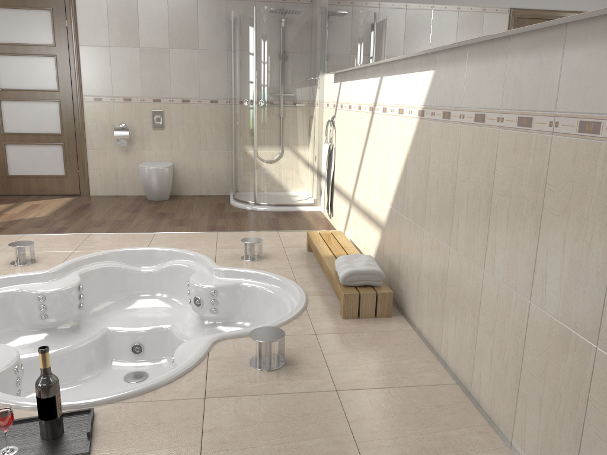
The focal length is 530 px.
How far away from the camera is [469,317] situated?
2019 mm

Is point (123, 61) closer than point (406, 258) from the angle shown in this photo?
No

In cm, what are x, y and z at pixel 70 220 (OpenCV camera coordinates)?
(-205, -6, 464)

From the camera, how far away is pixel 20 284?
3184mm

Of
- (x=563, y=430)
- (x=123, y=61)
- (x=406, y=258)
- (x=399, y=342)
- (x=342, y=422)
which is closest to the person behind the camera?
(x=563, y=430)

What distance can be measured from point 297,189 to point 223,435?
363cm

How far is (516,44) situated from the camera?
5.49 feet

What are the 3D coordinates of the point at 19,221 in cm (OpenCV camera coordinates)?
(-247, -5, 458)

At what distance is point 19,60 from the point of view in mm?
5403

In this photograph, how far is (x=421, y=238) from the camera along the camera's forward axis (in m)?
2.51

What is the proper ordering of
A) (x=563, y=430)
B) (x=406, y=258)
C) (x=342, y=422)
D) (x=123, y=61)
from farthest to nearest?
(x=123, y=61)
(x=406, y=258)
(x=342, y=422)
(x=563, y=430)

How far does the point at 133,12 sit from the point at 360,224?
352 centimetres

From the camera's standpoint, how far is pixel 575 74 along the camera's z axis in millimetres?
1387

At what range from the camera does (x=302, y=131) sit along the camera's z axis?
5.08 m

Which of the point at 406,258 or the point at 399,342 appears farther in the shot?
the point at 406,258

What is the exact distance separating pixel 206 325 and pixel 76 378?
33.0 inches

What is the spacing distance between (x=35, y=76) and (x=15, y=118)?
497 mm

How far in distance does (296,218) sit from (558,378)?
11.7 feet

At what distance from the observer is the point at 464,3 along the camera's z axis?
6.06 feet

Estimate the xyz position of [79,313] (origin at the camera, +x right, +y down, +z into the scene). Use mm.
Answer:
(-1476, 563, 3457)

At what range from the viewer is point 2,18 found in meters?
5.29

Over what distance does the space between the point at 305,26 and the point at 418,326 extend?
3.31 meters

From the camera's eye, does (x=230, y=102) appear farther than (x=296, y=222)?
Yes
